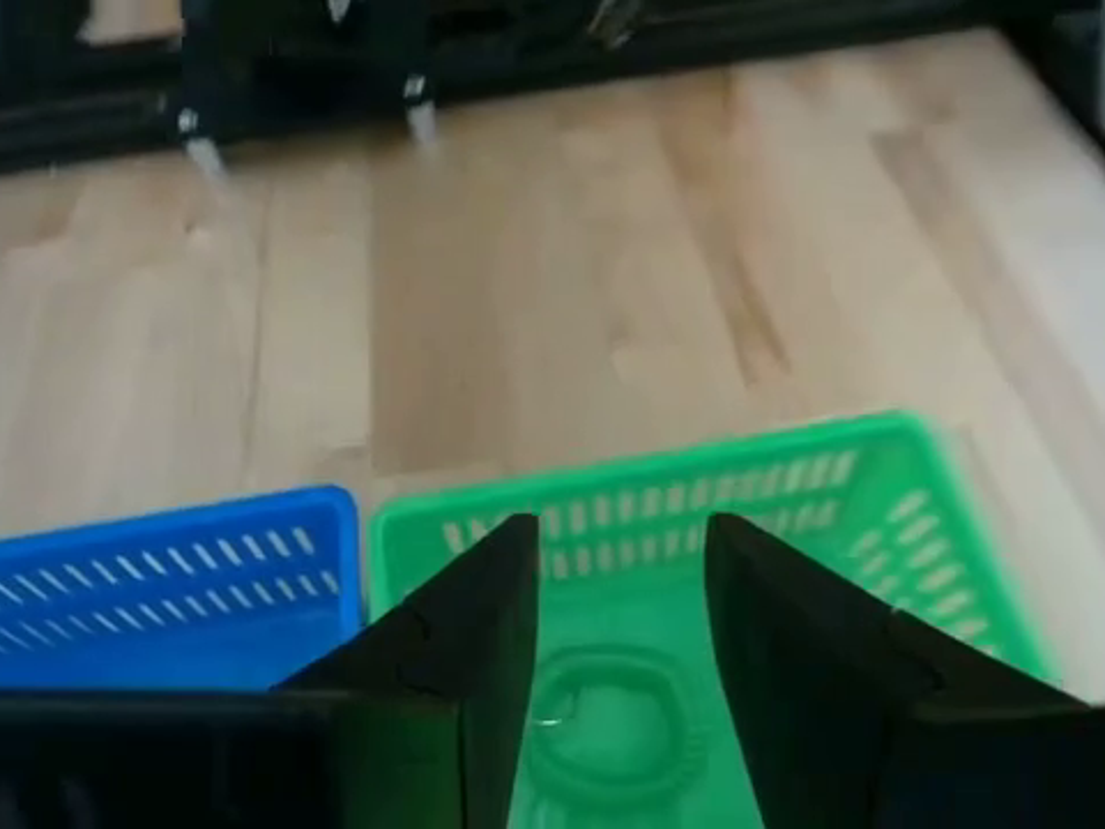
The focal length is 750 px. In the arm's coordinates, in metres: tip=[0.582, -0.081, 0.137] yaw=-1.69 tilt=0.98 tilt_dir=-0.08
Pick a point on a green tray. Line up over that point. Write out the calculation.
Green tray: at (843, 484)
Spot straight below the gripper: (624, 745)
Offset right in the picture ≈ 0.067 m
Offset up in the picture ≈ 0.062 m
Picture right, in the arm's axes = (cos(yaw), sin(yaw)) = (cos(-1.69), sin(-1.69)) = (-0.119, -0.993)
Picture up, in the arm's axes = (-sin(yaw), cos(yaw)) = (0.993, -0.119)
Move = offset right * picture right + offset up * picture up = 0.067 * (-0.119, -0.993) + 0.062 * (0.993, -0.119) = (0.054, -0.074) m
Target = tip + move = (0.582, -0.081) + (0.054, -0.074) = (0.636, -0.155) m
Length of the move = sqrt(0.054^2 + (-0.074)^2) = 0.092 m
Already lined up (within 0.02 m)? 0.092 >= 0.02, so no
